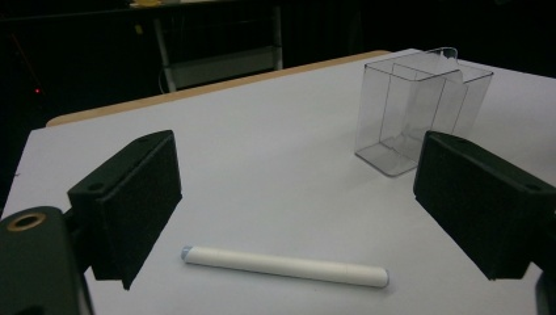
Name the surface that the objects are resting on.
They are on a white tabletop.
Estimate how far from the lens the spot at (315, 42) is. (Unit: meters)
About 2.060 meters.
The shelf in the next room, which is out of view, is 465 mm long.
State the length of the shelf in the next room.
465 mm
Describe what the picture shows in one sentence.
Two dark gripper fingers frame a white tabletop with a slim white rod lying on it and a clear plastic container standing behind.
